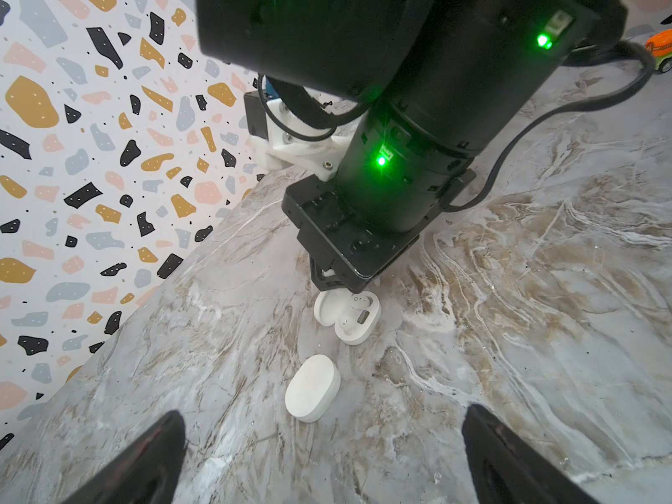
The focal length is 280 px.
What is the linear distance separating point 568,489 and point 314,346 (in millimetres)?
278

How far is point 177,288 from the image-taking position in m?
0.541

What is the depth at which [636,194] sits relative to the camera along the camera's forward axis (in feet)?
0.938

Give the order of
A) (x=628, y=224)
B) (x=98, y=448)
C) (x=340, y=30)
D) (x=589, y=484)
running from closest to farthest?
(x=340, y=30), (x=589, y=484), (x=628, y=224), (x=98, y=448)

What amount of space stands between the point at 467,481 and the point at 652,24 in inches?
27.01

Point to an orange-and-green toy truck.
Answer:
[671,49]

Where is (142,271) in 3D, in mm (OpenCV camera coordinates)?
(-410, 39, 576)

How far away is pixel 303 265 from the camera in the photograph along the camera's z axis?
0.424 metres

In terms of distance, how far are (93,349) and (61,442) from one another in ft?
0.591

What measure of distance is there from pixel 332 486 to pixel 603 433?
0.195 metres

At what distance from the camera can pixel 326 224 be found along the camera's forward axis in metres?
0.153

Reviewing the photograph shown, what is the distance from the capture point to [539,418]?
0.204m

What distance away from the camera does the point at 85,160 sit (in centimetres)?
48.5

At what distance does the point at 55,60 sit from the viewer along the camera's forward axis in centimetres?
44.2

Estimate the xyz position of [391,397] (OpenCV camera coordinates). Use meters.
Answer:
(0.049, 0.124, 0.253)

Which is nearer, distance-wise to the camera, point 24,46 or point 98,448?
point 98,448

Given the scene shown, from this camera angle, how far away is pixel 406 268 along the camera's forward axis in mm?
341
